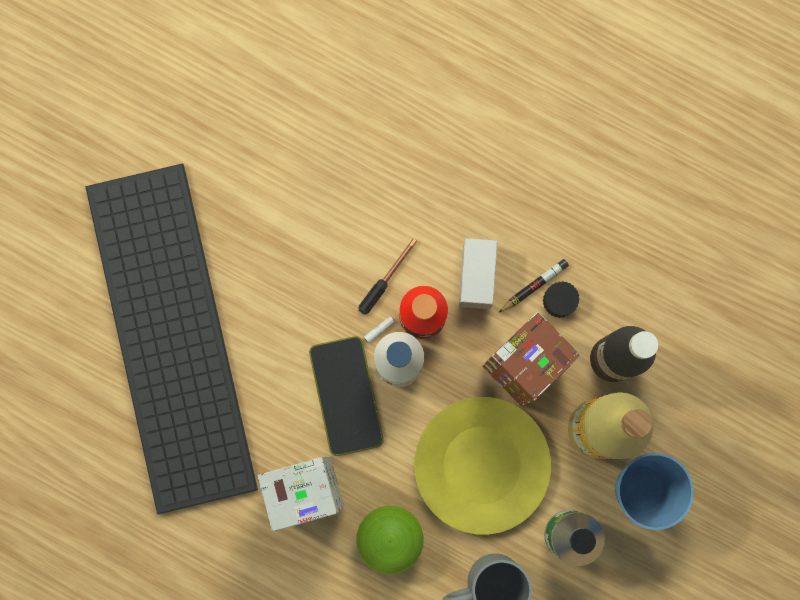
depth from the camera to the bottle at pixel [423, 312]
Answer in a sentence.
Seen from the camera, the bottle at pixel [423, 312] lies at a depth of 1.68 meters.
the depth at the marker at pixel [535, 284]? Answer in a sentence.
Relative to the camera, the marker at pixel [535, 284] sits at a depth of 1.79 meters.
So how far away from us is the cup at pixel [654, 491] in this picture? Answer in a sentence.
The camera sees the cup at pixel [654, 491] at a depth of 1.77 meters.
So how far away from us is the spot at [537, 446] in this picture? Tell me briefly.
The depth of the spot at [537, 446] is 1.77 meters.
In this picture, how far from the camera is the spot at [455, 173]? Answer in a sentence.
The estimated depth of the spot at [455, 173] from the camera is 1.82 meters.
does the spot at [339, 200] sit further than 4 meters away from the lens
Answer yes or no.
No.
